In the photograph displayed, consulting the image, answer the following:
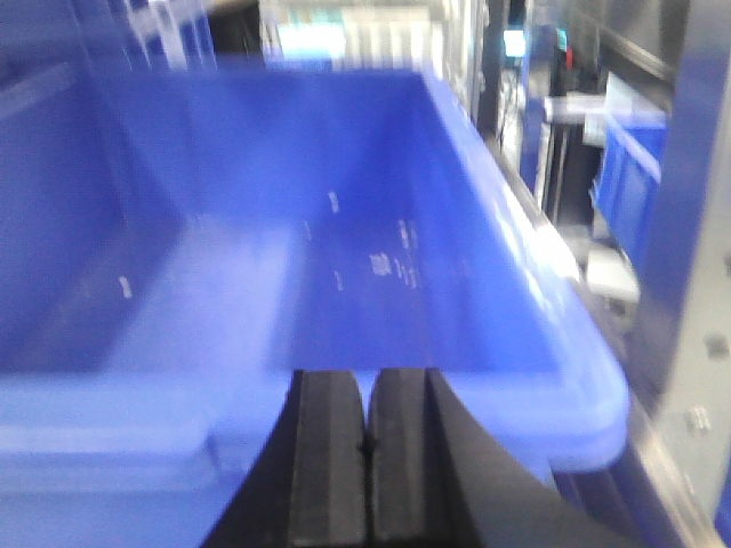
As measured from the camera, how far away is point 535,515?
0.073m

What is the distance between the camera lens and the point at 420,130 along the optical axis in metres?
0.498

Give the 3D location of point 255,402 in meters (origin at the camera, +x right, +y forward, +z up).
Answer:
(-0.030, 0.153, -0.040)

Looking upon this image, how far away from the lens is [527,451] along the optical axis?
154 millimetres

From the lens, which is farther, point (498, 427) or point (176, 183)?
point (176, 183)

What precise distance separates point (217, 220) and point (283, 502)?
57.1cm

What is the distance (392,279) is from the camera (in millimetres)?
524

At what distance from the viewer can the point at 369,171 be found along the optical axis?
59.4cm

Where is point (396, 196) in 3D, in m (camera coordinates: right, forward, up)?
(0.034, 0.605, 0.063)

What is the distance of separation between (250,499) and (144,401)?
0.298 ft

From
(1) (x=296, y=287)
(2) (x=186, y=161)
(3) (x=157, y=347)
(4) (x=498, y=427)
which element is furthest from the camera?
(2) (x=186, y=161)

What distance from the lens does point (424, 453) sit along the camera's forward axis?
3.42 inches

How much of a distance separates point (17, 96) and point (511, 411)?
0.461 meters

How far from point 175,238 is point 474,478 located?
561 millimetres

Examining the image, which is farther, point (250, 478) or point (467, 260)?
point (467, 260)

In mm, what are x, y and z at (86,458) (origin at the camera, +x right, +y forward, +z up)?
(-72, 148, -53)

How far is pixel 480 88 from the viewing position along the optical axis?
3.053 ft

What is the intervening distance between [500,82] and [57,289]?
720 mm

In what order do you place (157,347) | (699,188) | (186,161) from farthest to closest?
(186,161) → (157,347) → (699,188)

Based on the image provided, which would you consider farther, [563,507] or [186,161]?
[186,161]

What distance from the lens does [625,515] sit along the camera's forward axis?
28.9cm

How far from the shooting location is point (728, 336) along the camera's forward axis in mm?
313
